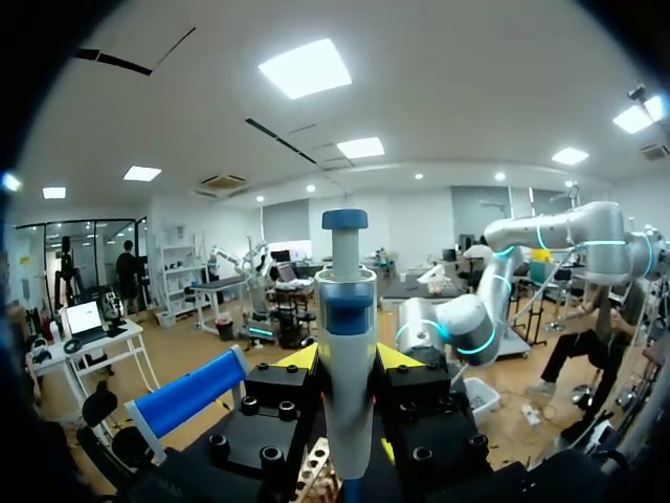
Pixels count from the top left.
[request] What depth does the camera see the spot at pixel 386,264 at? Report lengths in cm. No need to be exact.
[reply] 410 centimeters.
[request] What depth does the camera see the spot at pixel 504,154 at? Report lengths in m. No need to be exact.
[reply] That's 2.73 meters.
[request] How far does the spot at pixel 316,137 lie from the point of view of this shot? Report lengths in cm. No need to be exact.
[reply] Maybe 257 centimeters.
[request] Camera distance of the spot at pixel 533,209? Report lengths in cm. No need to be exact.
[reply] About 424 centimeters from the camera.
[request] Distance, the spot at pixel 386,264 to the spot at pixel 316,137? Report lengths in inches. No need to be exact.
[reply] Approximately 100 inches.
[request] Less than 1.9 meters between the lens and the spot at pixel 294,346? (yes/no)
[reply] no
